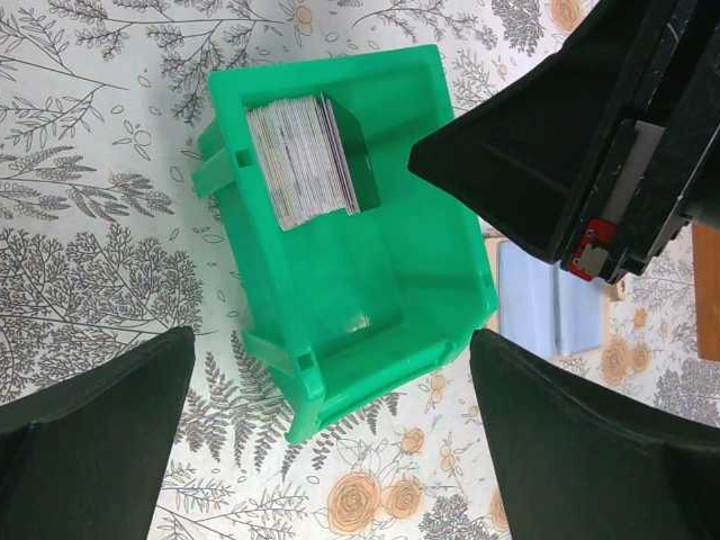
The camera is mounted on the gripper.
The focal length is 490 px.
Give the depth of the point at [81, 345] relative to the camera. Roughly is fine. 23 cm
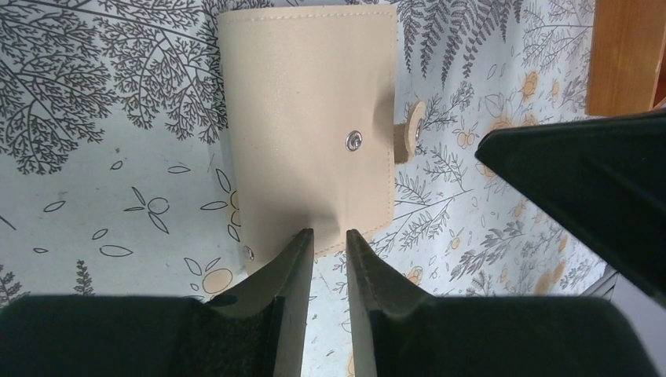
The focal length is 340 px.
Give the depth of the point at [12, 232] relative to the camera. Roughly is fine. 10 cm
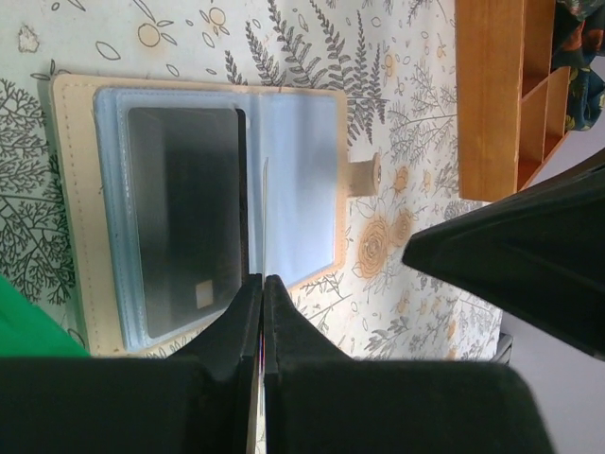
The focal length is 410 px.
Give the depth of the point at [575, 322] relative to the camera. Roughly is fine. 15 cm
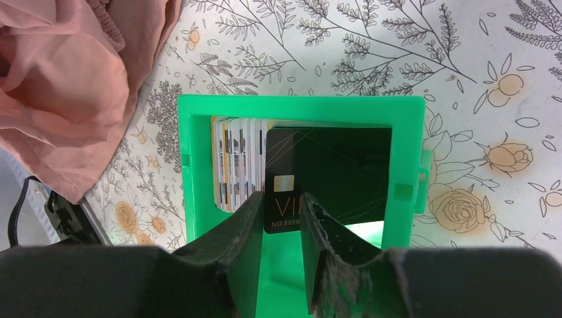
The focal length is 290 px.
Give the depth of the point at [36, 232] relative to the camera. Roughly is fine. 45 cm
